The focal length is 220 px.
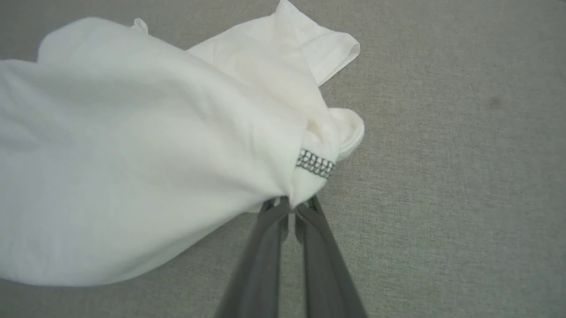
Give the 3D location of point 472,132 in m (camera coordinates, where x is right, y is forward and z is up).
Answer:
(0.147, 0.167, 0.021)

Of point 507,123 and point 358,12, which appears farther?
point 358,12

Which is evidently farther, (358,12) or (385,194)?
(358,12)

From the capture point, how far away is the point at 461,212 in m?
0.148

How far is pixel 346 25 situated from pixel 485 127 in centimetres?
15.2

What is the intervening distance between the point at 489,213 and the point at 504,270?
1.46 inches

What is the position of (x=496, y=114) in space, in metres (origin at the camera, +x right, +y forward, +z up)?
(0.173, 0.172, 0.036)

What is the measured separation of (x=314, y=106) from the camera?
0.145 m

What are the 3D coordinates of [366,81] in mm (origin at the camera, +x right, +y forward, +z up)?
(71, 187, 67)

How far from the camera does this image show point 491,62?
19.1 cm

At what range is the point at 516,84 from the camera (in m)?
0.182

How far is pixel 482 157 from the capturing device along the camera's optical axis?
0.524 feet

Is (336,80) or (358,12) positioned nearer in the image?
(336,80)

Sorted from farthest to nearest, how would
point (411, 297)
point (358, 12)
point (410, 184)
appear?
1. point (358, 12)
2. point (410, 184)
3. point (411, 297)

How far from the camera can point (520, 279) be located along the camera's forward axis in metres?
0.135

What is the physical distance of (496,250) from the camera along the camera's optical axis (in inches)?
5.52

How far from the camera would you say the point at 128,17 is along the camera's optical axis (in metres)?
0.239

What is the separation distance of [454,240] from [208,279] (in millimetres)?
166

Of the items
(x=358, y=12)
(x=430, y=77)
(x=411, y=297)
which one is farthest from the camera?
(x=358, y=12)

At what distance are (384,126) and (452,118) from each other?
0.056 m

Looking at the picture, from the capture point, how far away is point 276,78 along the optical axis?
159 mm

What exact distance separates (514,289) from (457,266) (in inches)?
1.61

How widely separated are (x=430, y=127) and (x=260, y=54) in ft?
0.478
